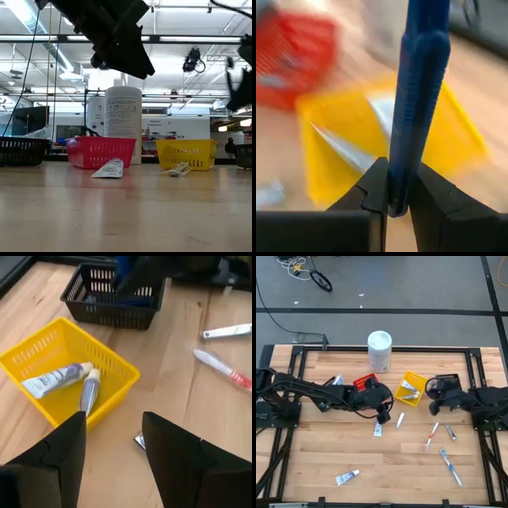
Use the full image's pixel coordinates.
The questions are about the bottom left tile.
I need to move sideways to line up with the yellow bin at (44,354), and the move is 9 centimetres to the left.
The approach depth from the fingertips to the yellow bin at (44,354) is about 23 centimetres.
